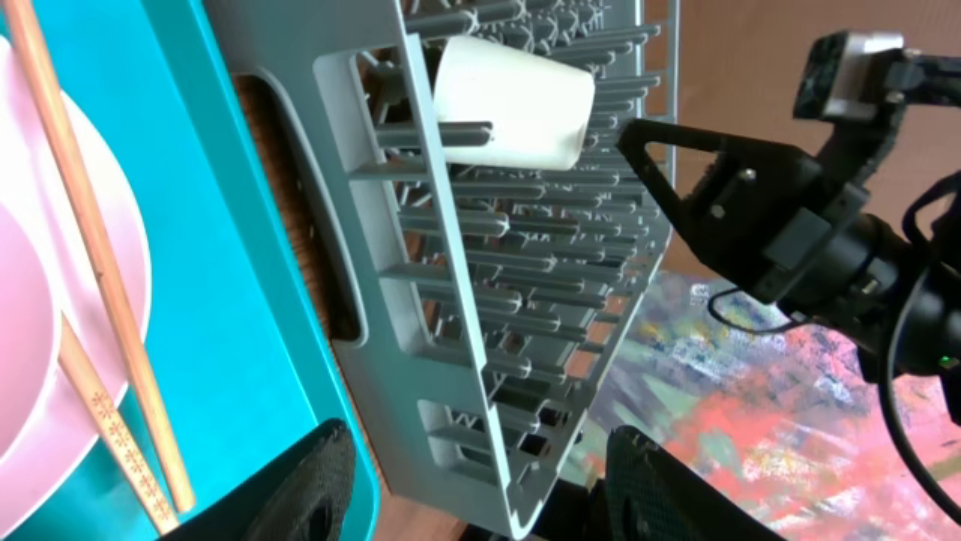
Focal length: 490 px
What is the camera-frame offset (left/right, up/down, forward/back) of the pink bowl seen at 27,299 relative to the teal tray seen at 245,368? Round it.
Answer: left: 1 cm, up: 4 cm, back: 11 cm
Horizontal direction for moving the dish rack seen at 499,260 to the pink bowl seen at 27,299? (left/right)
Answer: left
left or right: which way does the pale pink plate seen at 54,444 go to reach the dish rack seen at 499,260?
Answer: right
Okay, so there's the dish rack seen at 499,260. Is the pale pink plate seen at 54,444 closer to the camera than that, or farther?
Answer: closer
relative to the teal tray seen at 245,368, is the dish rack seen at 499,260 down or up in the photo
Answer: up
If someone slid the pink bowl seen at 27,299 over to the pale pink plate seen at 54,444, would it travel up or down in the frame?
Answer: down
